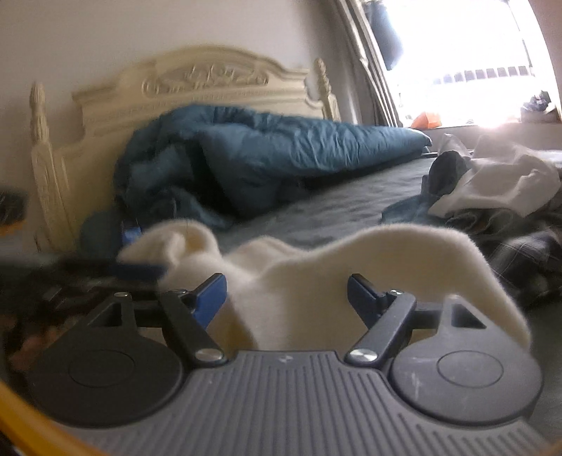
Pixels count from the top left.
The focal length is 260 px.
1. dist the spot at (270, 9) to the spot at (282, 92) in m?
0.74 metres
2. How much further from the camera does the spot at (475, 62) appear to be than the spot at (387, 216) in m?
1.10 metres
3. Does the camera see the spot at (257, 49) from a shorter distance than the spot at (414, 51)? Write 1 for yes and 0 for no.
1
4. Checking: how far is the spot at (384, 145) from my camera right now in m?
1.03 metres
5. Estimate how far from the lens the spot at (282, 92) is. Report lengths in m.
1.48 metres
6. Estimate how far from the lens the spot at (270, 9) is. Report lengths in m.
1.44 metres
